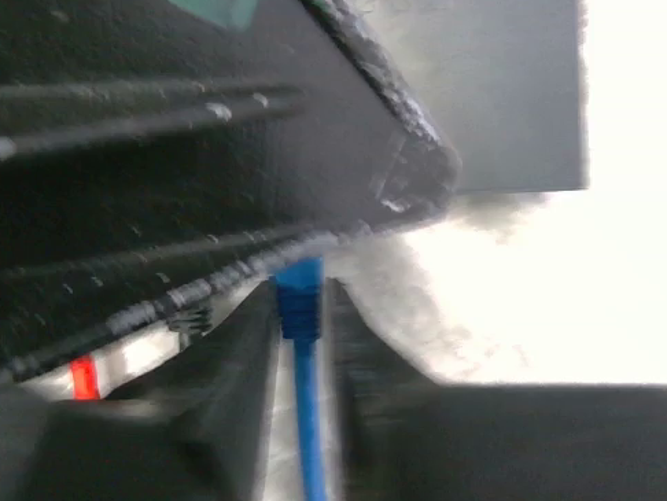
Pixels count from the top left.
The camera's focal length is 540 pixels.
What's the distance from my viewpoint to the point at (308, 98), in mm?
64 millimetres
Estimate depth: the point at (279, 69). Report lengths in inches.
2.4 inches
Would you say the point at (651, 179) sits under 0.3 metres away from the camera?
yes
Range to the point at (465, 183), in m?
0.135 metres
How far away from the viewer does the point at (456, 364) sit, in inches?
6.4 inches
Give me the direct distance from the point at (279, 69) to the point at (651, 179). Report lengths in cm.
14.1 centimetres
